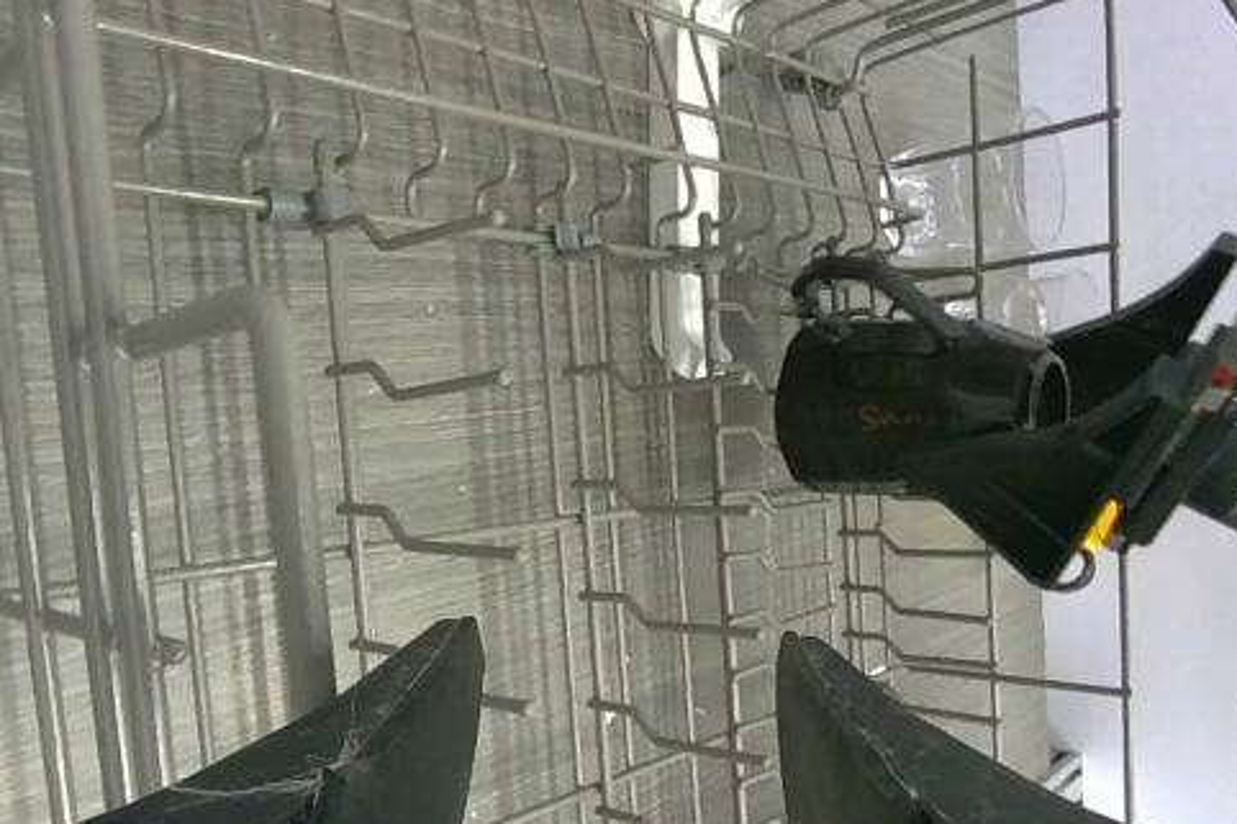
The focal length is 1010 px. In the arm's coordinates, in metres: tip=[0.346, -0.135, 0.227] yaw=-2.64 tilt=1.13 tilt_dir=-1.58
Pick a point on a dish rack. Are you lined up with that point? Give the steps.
Dish rack: at (221, 409)
Going straight down, the gripper lands at: (106, 597)
Error right in the picture: about 0.033 m
Error up in the picture: about 0.061 m
Picture right, in the arm's axes = (cos(yaw), sin(yaw)) = (cos(-2.64), sin(-2.64)) = (-0.877, -0.481)
Picture up, in the arm's axes = (-sin(yaw), cos(yaw)) = (0.481, -0.877)
Move = error right * picture right + error up * picture up = 0.033 * (-0.877, -0.481) + 0.061 * (0.481, -0.877) = (0.000, -0.069) m
Goal = tip + move = (0.346, -0.135) + (0.000, -0.069) = (0.346, -0.204) m
Distance to move = sqrt(0.000^2 + (-0.069)^2) = 0.069 m
Lined up (within 0.02 m)? 0.069 >= 0.02, so no
